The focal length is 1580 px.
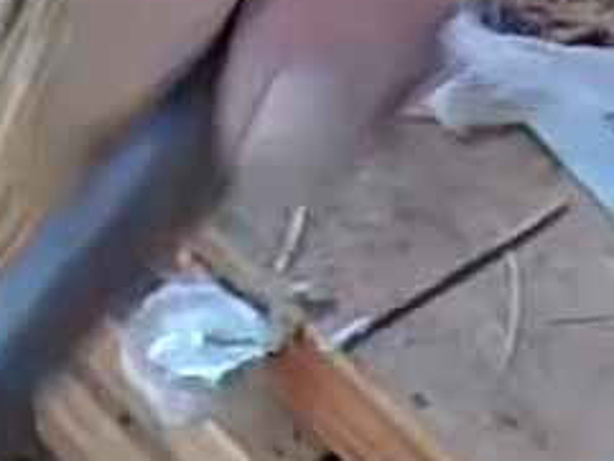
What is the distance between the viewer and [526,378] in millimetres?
582

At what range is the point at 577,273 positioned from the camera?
616 millimetres

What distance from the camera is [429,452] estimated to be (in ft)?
1.870

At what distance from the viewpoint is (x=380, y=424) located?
0.583m

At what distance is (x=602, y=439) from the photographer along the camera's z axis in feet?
1.864

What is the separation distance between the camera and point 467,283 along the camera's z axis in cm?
60.7

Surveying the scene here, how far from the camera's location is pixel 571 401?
22.60 inches

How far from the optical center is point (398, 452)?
583 millimetres
